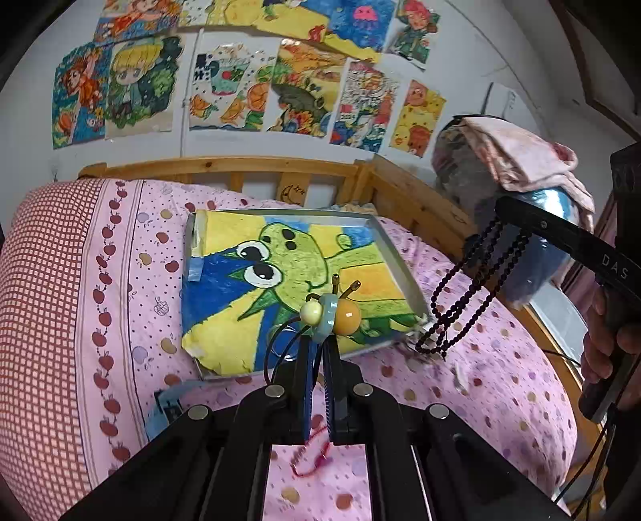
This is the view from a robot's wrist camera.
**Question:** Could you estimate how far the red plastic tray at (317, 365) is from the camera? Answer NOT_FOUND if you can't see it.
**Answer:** NOT_FOUND

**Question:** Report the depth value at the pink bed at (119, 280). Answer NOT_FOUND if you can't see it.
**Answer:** about 23.4 cm

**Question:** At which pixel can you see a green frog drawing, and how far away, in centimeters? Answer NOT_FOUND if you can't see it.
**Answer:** (289, 261), 38.5 cm

